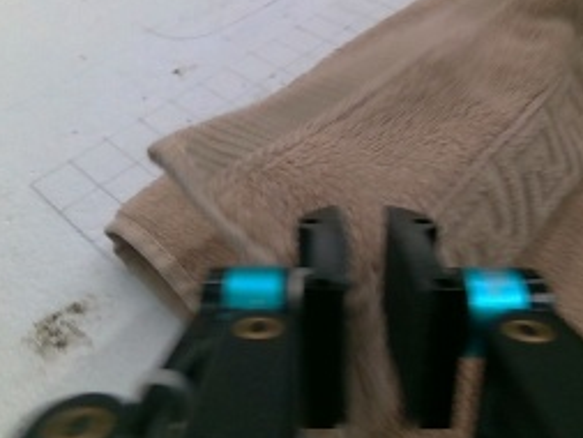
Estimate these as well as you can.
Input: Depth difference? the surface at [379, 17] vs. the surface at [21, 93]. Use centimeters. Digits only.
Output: 4.9
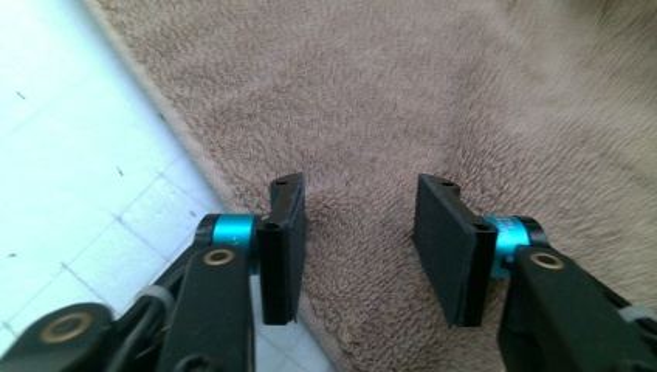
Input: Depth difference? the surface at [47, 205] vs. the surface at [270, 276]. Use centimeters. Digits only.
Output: 3.8
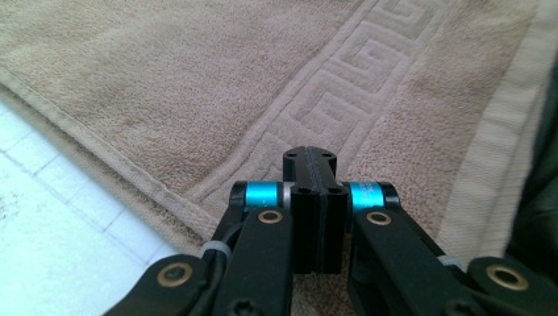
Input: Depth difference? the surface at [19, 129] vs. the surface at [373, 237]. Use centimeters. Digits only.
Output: 7.6
